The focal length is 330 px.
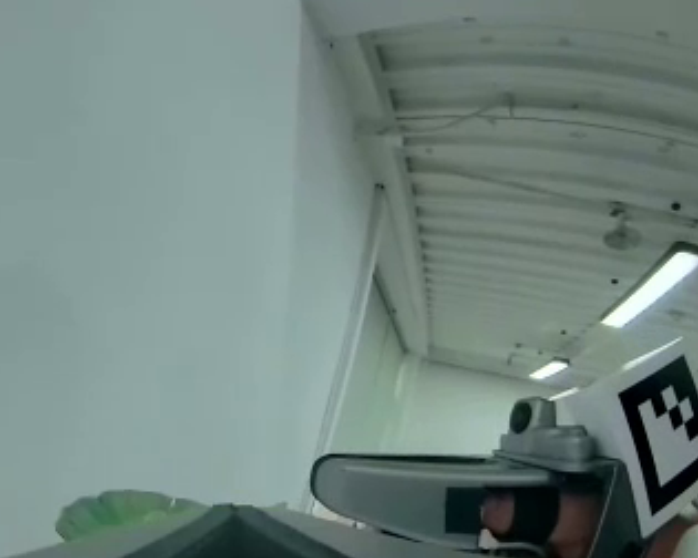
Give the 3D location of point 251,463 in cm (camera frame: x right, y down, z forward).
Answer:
(-28.6, 59.7, 94.2)

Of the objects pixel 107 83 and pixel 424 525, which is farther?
pixel 107 83

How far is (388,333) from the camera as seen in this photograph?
3799 millimetres

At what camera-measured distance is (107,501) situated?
20.6 centimetres

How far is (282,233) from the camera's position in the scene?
100.8 cm

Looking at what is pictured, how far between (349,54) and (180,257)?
1158 millimetres

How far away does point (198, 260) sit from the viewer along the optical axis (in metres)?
0.656

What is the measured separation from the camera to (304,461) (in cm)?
140.8

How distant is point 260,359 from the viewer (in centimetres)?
94.2

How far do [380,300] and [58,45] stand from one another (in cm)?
297.7

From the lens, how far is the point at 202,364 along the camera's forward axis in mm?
687

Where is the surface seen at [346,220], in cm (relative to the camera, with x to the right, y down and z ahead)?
(-0.6, -26.8, 158.3)

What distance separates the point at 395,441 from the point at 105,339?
535.1 cm

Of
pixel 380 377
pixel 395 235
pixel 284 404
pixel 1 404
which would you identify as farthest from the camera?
pixel 380 377

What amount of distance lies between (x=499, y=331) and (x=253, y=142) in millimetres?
4249

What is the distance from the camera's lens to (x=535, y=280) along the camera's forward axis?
307.1 cm

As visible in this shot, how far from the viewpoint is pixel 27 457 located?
0.290m

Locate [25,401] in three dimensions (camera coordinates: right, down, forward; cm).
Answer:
(-44.3, 16.3, 29.9)

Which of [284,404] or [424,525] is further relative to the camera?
[284,404]

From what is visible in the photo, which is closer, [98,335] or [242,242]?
[98,335]

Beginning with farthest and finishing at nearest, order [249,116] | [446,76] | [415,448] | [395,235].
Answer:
[415,448]
[395,235]
[446,76]
[249,116]

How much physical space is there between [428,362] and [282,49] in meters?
5.239

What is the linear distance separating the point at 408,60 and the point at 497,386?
16.379 ft
